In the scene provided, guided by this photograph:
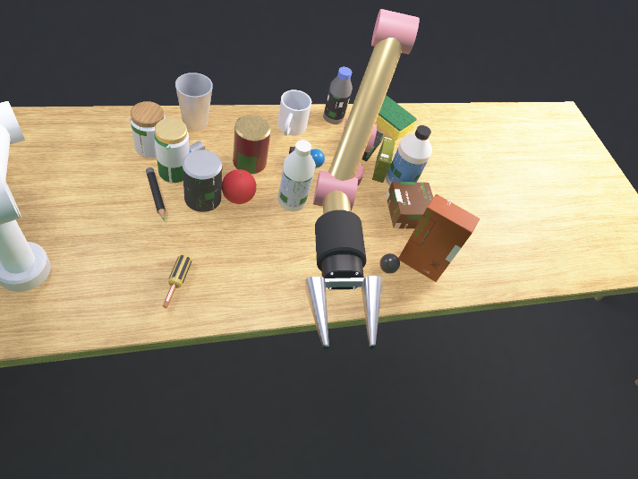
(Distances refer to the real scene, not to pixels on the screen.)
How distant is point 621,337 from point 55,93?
9.111 feet

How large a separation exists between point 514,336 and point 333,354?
765 millimetres

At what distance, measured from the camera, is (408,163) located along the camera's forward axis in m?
1.067

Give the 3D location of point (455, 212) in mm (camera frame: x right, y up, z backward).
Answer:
(239, 48, -896)

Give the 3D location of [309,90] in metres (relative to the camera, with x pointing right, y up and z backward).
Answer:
(-0.053, 0.801, -2.710)

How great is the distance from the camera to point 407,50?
803 mm

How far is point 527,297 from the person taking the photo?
3.406ft

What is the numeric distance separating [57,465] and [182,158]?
3.727ft

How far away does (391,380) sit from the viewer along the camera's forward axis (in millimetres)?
1880

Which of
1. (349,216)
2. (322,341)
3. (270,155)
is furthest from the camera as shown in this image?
(270,155)

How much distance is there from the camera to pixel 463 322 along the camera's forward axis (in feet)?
6.796

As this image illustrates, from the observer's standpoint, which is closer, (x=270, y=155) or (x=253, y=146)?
(x=253, y=146)

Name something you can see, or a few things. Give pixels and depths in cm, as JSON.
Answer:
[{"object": "mug", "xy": [293, 117], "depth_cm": 113.6}, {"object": "screwdriver", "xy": [177, 276], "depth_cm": 89.9}, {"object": "can", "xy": [202, 180], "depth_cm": 93.1}]

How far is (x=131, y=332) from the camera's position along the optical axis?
2.799 feet

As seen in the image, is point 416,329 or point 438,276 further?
point 416,329

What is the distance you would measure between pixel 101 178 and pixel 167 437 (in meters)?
0.982

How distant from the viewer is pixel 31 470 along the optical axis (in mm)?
1517

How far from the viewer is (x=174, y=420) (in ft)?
5.472
